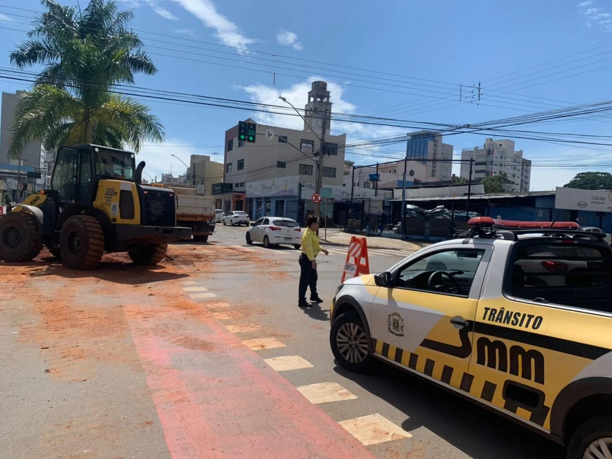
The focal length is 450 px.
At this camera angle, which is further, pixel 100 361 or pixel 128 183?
pixel 128 183

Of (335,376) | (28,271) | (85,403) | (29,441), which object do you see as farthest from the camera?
(28,271)

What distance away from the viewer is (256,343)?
20.0 ft

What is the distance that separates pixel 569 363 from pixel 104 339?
5.41 m

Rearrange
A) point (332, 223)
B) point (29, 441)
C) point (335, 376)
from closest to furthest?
point (29, 441)
point (335, 376)
point (332, 223)

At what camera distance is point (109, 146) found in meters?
22.7

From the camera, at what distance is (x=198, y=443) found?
345 centimetres

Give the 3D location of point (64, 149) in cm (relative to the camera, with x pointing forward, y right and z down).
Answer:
(1198, -635, -212)

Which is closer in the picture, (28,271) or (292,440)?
(292,440)

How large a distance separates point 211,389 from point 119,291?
222 inches

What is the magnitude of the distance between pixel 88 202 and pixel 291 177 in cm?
3418

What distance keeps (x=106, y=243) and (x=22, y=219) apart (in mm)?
2528

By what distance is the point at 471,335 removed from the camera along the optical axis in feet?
11.5

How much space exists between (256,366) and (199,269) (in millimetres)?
8127

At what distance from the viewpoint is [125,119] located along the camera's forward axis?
20.8 metres

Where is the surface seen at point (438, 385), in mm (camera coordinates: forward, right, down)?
(3782, 1104, 1298)

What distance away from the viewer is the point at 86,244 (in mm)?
10880

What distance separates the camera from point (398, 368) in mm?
4352

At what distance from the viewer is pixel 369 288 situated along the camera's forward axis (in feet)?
16.3

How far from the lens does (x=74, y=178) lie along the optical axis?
11856mm

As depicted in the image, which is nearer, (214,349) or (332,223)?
(214,349)

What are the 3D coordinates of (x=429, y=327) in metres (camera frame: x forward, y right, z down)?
(3.92, 1.06, 0.84)

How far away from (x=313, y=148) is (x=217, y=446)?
2200 inches
